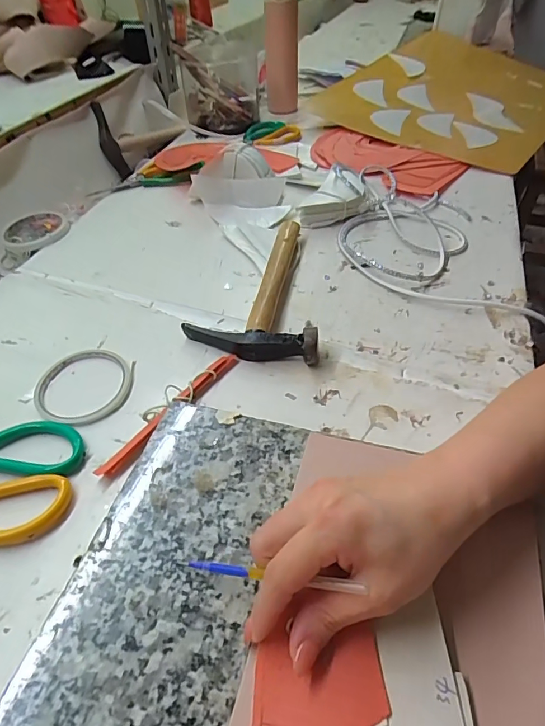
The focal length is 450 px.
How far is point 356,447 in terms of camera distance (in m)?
0.339

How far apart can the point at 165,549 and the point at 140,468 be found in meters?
0.067

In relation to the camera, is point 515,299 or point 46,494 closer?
point 46,494

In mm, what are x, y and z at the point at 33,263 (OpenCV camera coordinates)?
(-302, -127, 568)

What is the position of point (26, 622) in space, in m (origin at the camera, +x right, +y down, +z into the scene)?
(-0.157, 0.166, 0.286)

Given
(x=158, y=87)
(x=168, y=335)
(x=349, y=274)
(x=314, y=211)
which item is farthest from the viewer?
(x=158, y=87)

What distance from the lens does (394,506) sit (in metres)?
0.230

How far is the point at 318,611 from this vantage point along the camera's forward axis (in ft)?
0.773

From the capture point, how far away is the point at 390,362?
0.435 meters

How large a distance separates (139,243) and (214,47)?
0.679 meters

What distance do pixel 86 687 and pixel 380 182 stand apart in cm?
69.2

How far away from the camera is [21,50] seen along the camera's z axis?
0.818 m

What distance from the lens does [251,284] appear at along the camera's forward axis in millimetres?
531

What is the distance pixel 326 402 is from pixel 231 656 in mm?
212

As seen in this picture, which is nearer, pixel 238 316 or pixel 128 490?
pixel 128 490

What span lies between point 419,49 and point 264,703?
137.8 centimetres

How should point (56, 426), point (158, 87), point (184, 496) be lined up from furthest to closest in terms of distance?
point (158, 87) > point (56, 426) > point (184, 496)

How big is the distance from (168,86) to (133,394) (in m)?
0.768

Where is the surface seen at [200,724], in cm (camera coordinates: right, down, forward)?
(-3.7, 18.4, 22.8)

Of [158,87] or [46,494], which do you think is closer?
[46,494]

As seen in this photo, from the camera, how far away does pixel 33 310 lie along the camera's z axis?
19.84 inches

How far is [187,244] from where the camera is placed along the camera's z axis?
60.1cm

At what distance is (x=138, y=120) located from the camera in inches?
34.35
